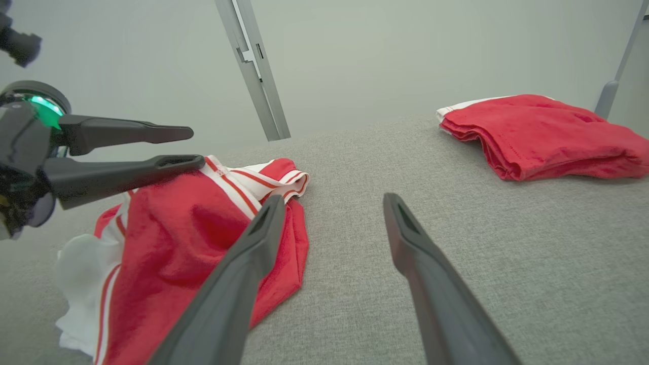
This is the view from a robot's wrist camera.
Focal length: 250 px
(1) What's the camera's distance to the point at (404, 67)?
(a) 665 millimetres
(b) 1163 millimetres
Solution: (a)
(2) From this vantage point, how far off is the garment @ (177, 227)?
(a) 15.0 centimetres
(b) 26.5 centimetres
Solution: (a)
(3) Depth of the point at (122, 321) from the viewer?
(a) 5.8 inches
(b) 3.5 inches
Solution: (a)
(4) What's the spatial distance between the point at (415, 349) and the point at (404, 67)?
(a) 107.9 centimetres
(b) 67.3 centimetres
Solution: (b)
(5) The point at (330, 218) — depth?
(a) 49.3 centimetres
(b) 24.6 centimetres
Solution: (b)
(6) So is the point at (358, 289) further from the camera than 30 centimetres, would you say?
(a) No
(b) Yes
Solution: (a)
